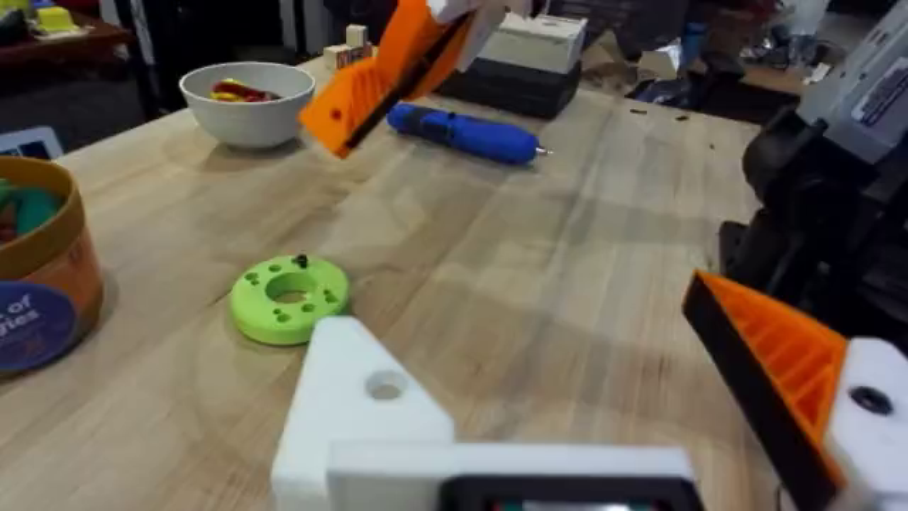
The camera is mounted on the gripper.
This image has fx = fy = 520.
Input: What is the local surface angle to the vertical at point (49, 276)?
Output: 3 degrees.
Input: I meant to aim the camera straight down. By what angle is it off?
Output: 54 degrees.
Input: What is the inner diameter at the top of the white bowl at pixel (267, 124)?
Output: 5.5 inches.
